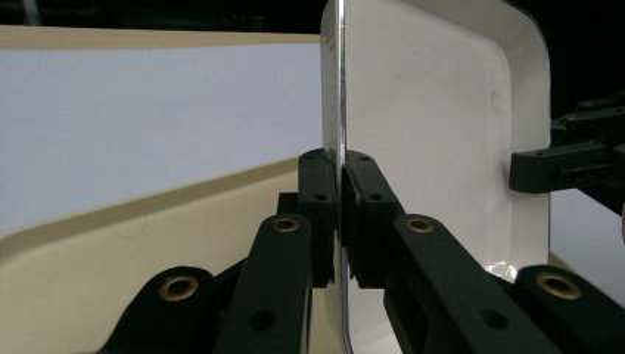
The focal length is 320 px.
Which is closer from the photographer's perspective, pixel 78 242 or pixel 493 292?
pixel 493 292

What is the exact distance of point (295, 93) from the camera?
39.7 cm

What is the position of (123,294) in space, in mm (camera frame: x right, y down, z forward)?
(-102, 63, 171)

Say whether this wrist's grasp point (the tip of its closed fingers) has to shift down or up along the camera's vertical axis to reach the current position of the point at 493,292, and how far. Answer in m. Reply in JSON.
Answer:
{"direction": "down", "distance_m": 0.017}

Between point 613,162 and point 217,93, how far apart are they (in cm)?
32.5

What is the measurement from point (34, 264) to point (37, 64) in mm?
219

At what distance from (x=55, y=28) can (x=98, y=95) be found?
171 millimetres

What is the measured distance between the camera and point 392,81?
0.479 feet

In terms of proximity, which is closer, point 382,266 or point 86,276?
point 382,266

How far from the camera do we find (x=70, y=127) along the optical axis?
9.77 inches

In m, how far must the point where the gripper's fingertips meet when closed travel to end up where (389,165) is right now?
0.043

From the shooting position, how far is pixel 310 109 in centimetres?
38.0

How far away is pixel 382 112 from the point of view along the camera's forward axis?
0.142 m

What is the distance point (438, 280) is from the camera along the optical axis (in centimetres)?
5.6

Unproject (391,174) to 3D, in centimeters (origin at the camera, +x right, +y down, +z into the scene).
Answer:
(3.6, -0.1, 14.7)

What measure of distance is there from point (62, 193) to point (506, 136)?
0.918 feet

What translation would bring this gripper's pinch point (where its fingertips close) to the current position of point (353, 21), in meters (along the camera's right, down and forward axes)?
(0.007, -0.067, 0.022)

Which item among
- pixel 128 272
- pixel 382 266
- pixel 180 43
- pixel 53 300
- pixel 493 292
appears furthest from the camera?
pixel 180 43

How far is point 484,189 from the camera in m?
0.181

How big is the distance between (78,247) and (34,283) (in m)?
0.026

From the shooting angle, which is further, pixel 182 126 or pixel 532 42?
pixel 182 126

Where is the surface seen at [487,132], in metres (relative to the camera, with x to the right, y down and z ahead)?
(0.100, -0.026, 0.183)

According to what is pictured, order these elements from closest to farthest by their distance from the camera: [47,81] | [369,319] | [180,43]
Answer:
[369,319] → [47,81] → [180,43]

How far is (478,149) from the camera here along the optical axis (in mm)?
180

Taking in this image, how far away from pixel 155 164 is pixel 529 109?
0.257 m

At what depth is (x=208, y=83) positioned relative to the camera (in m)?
0.354

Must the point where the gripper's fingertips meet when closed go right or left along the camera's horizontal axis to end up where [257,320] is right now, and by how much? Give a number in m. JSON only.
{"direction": "left", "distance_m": 0.019}
